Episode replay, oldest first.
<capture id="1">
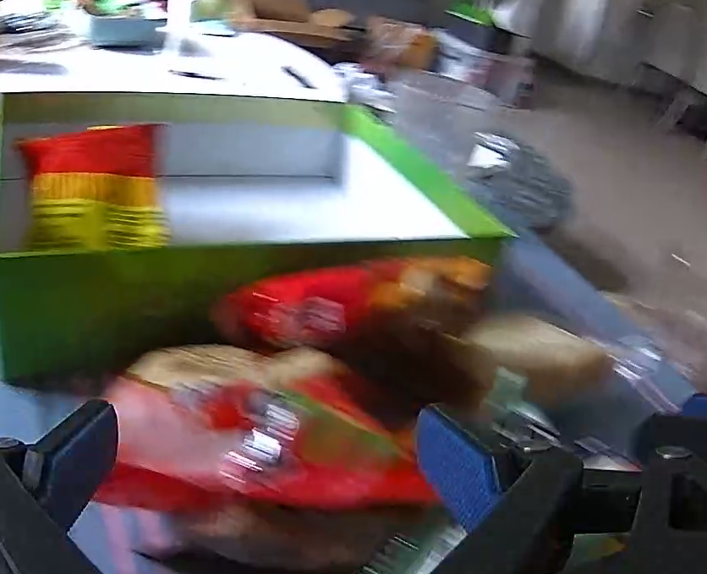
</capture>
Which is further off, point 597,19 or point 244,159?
point 597,19
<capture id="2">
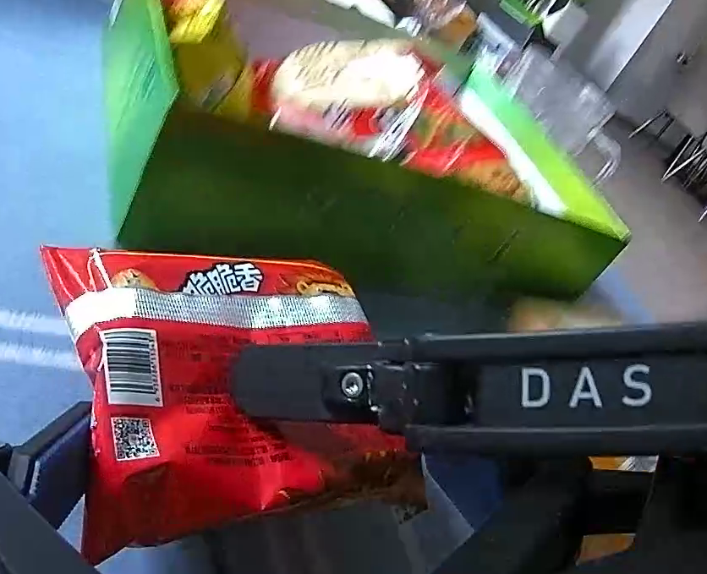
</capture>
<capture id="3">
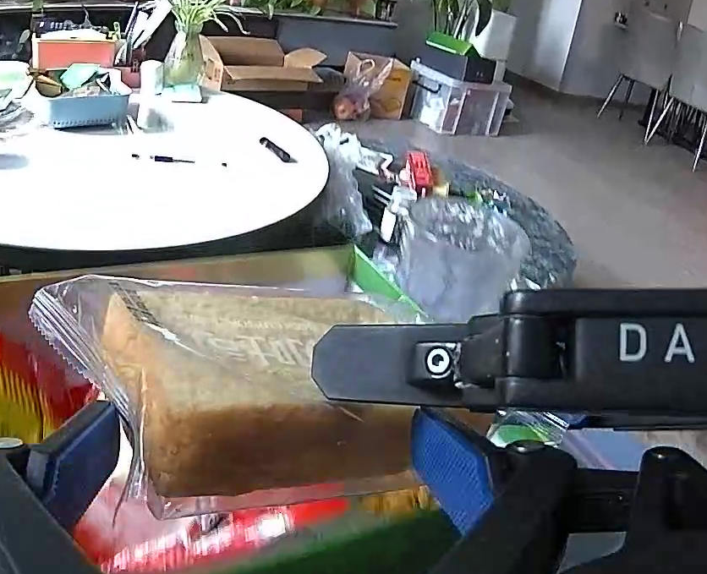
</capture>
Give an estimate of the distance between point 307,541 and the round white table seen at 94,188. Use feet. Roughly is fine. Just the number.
2
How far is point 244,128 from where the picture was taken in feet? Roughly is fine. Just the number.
4
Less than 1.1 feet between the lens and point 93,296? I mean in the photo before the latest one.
yes
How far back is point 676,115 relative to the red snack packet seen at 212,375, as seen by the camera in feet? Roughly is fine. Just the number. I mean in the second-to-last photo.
13
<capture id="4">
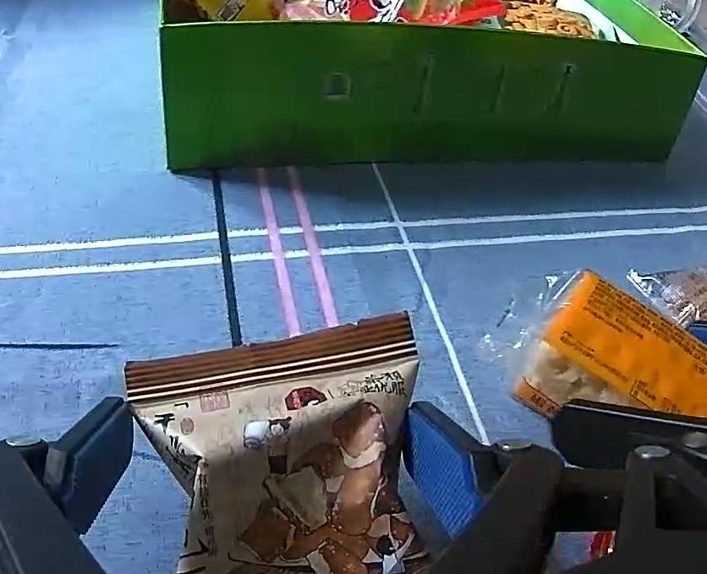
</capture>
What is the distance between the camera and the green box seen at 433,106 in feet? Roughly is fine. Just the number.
1
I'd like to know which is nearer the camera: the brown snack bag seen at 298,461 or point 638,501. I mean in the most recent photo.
point 638,501
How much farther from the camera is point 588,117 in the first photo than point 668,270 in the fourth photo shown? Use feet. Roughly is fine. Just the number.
11
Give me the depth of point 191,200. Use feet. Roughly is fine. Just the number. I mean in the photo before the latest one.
3
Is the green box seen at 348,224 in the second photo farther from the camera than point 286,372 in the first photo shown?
yes
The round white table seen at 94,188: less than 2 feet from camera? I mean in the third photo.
no
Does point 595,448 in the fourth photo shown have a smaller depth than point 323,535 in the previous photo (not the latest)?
yes
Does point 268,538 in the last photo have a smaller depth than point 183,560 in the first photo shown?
yes
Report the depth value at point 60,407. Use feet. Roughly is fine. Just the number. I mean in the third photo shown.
1
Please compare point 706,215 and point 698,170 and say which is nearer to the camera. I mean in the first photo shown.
point 706,215
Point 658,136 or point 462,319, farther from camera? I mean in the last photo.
point 658,136
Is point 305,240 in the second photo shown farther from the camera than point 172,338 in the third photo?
yes
